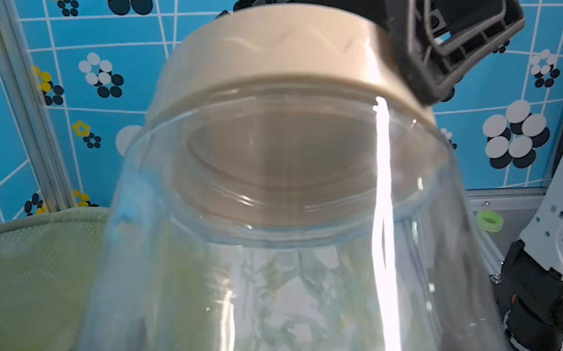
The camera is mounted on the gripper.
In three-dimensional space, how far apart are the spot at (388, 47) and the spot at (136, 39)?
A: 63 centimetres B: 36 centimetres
A

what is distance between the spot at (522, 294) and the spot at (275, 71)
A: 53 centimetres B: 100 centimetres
A

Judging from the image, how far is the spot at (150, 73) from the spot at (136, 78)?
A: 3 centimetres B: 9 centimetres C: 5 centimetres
A

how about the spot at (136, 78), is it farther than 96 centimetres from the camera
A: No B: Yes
A

